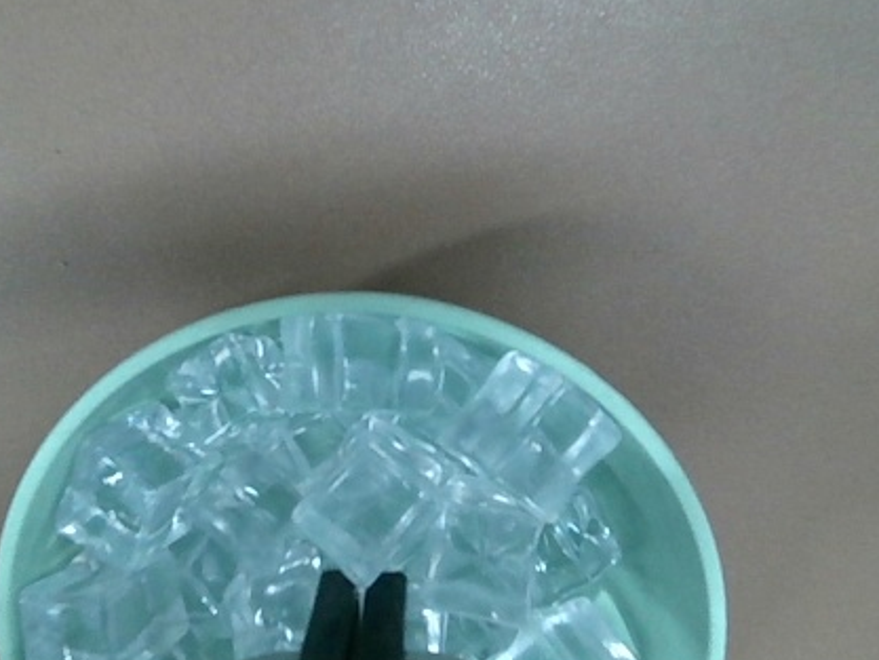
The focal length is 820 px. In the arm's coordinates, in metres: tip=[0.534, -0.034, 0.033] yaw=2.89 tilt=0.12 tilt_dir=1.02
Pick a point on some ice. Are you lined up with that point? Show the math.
Ice: at (348, 530)
Spot straight below the gripper: (375, 530)
Gap right in the image ~ -0.003 m
Gap up in the image ~ 0.016 m
Image right, in the arm's axes = (cos(yaw), sin(yaw)) = (cos(2.89), sin(2.89)) = (-0.969, 0.249)
Image up, in the arm's axes = (-sin(yaw), cos(yaw)) = (-0.249, -0.969)
Move = gap right * image right + gap up * image up = -0.003 * (-0.969, 0.249) + 0.016 * (-0.249, -0.969) = (-0.001, -0.016) m
Target = tip + move = (0.534, -0.034) + (-0.001, -0.016) = (0.533, -0.050) m
Distance to move = sqrt((-0.001)**2 + (-0.016)**2) = 0.016 m
Lined up (within 0.02 m)? 0.016 < 0.02, so yes
